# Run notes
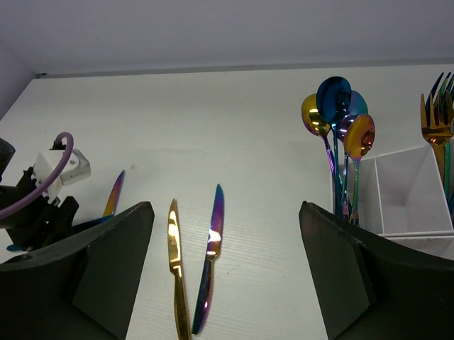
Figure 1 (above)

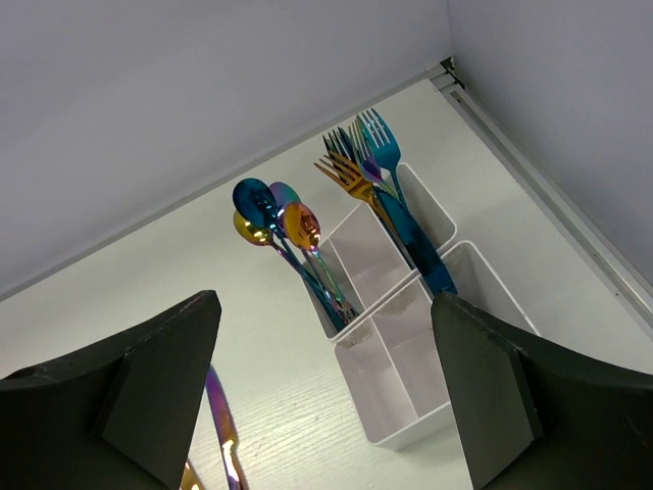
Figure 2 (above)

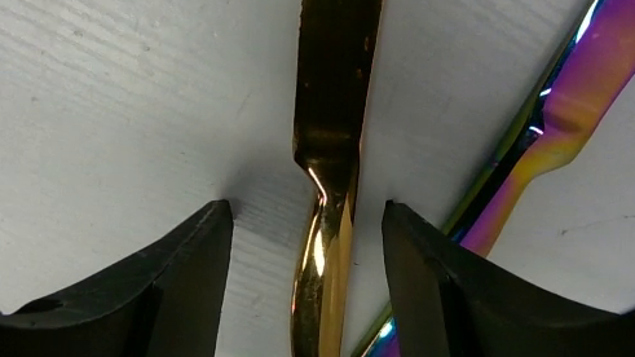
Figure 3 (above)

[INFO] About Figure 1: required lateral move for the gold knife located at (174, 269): left
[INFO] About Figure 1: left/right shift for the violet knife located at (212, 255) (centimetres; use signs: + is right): -1.8
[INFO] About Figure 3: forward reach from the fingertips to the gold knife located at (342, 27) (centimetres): 1.7
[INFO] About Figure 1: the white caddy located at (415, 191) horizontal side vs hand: right
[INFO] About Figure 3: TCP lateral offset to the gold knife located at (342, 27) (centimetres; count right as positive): 0.9
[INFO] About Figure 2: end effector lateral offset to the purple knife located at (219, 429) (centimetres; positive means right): -11.4
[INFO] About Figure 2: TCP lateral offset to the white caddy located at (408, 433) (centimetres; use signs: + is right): 6.8
